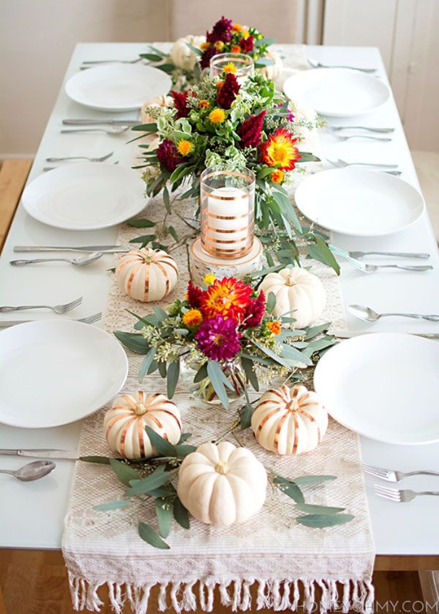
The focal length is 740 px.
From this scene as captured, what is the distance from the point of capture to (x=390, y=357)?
116 centimetres

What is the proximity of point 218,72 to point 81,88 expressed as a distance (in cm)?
55

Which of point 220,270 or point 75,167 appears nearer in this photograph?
point 220,270

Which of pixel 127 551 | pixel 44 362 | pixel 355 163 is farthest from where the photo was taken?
pixel 355 163

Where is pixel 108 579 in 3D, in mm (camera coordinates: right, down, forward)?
(-137, 334, 913)

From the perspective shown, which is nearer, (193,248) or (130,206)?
(193,248)

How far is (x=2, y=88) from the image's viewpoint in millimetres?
3271

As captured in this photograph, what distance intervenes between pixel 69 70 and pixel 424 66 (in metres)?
1.52

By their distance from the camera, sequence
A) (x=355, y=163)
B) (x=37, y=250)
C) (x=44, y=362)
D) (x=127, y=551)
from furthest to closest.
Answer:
(x=355, y=163) > (x=37, y=250) > (x=44, y=362) > (x=127, y=551)

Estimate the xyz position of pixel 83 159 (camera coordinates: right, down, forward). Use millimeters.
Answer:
(-325, -350, 1770)

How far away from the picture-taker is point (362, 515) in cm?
93

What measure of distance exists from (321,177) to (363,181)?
9 cm

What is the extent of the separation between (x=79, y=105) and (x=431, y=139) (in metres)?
1.73

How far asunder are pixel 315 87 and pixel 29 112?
1695 millimetres

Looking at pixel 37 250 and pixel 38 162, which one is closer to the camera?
pixel 37 250

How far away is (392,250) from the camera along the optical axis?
57.2 inches

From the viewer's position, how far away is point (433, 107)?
3102 millimetres

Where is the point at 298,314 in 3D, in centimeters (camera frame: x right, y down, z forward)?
(12, 1, 118)

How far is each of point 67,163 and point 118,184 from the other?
0.18 m

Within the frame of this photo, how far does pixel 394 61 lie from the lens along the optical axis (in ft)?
9.91

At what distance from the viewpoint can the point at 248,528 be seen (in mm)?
909

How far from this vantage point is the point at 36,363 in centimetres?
117

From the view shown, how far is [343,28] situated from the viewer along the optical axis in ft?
9.70
